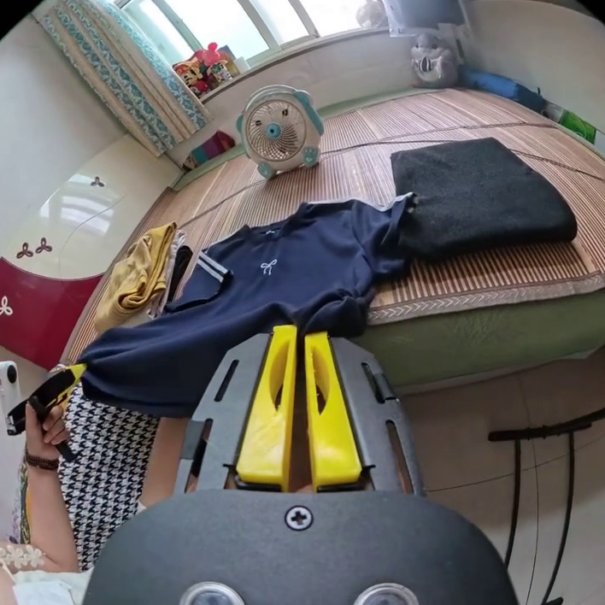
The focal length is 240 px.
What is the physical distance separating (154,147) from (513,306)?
93.60 inches

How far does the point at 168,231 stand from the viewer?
0.684 metres

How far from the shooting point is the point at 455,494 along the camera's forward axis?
0.499 m

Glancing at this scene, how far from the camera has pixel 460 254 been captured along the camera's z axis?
0.367m

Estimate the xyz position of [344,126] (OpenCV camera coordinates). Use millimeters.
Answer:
(202, -887, 1022)

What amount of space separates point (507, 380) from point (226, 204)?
127.7 centimetres

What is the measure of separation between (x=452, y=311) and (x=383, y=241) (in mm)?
183

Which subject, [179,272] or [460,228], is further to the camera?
[179,272]

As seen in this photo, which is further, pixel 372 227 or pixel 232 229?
pixel 232 229

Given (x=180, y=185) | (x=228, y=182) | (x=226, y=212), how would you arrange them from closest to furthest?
(x=226, y=212), (x=228, y=182), (x=180, y=185)

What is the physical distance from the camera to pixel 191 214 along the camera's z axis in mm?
1118

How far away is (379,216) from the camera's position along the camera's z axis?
1.662ft

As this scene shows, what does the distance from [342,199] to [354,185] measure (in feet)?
0.214

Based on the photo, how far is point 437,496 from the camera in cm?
51.8

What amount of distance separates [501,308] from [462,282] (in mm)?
77

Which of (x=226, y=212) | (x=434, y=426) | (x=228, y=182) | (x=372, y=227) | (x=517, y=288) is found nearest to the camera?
(x=517, y=288)

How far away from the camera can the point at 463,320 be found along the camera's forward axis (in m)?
0.328

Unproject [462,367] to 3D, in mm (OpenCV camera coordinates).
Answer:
(279, 104, 349)

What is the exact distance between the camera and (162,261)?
64.8 cm

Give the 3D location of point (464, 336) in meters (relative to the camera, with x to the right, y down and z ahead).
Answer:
(0.262, 0.047, 0.331)

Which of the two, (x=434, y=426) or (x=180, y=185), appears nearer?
(x=434, y=426)

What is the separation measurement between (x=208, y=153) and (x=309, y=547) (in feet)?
7.474

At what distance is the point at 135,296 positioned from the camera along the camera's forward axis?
555 mm
